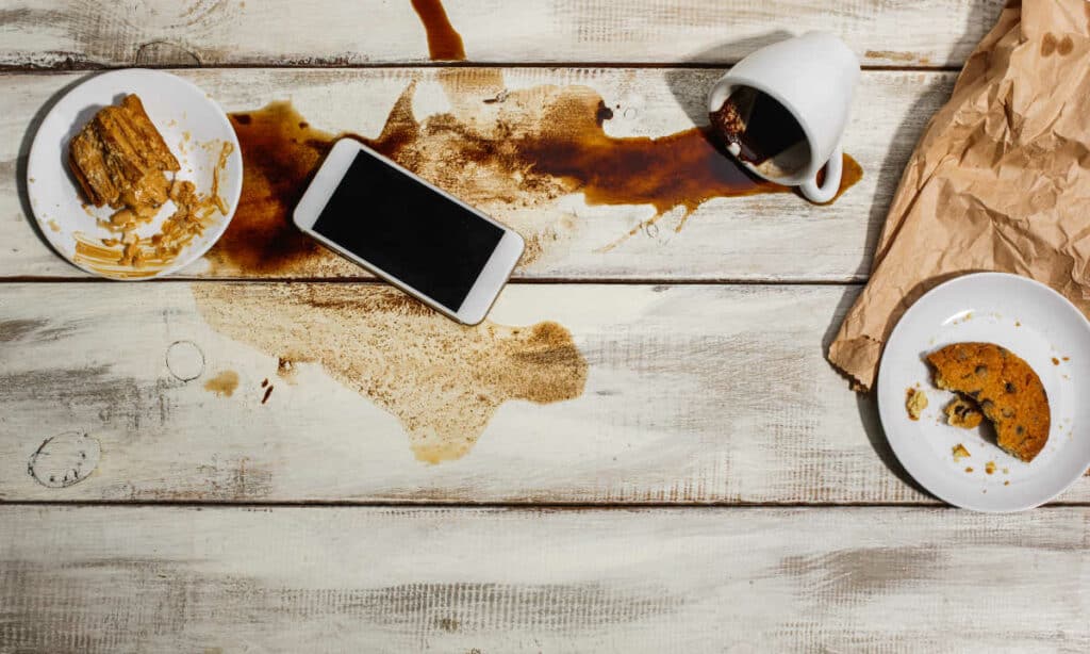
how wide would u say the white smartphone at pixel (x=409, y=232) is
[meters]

0.067

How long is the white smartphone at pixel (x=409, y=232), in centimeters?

14.0

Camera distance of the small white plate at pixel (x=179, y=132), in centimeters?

62.5

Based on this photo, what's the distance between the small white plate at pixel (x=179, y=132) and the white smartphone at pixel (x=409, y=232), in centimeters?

16.4

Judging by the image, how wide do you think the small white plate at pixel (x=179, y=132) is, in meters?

0.137

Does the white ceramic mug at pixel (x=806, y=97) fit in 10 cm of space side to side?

yep

